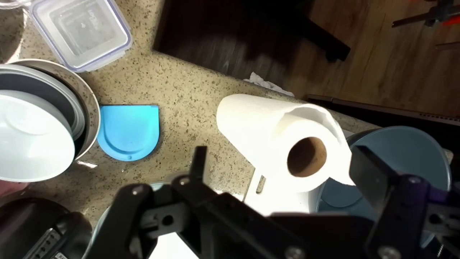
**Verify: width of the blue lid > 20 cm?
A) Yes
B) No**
B) No

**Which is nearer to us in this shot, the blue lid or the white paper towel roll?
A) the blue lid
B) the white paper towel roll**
B) the white paper towel roll

